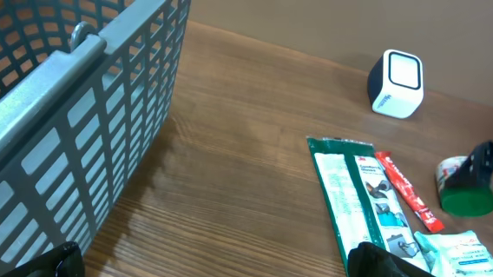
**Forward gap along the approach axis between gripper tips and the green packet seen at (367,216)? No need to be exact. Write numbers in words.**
Eleven inches.

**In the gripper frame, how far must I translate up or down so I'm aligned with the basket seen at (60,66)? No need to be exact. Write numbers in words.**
Up two inches.

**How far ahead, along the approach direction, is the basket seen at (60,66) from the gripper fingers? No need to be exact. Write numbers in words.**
Three inches.

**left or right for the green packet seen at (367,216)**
Right.

